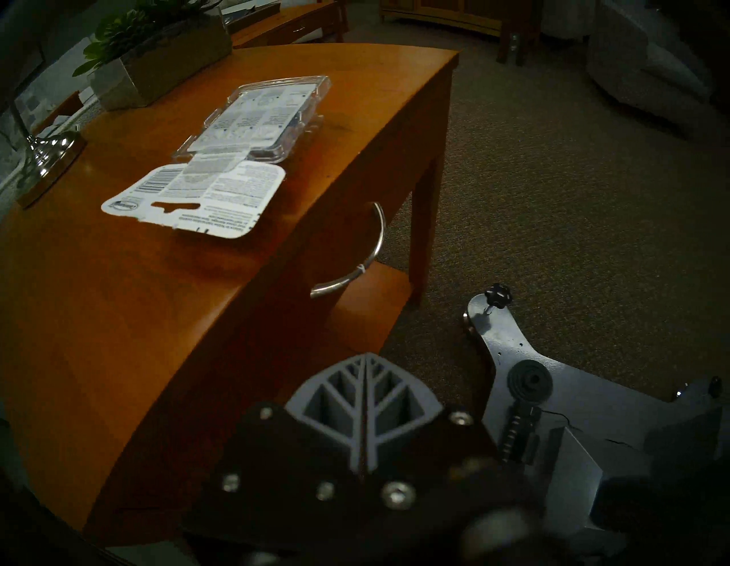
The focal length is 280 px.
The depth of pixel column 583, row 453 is 411 mm.
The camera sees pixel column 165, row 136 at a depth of 258 mm.
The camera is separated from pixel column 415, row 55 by 293 mm.
